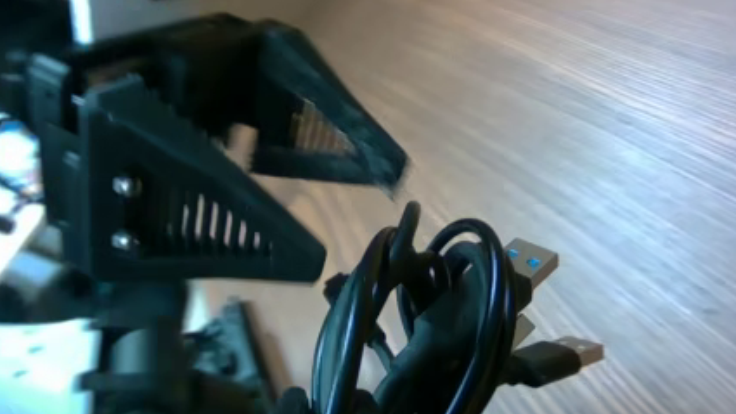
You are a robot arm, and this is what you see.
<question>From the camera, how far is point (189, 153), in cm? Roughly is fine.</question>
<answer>15 cm.</answer>
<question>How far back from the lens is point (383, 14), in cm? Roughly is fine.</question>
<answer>Maybe 69 cm.</answer>
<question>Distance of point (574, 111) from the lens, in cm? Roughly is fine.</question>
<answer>I'd estimate 43 cm.</answer>
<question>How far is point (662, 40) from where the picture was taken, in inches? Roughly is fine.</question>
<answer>16 in, roughly.</answer>
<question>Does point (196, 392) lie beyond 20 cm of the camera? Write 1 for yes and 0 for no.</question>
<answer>1</answer>
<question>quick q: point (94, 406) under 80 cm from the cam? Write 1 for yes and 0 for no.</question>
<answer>1</answer>
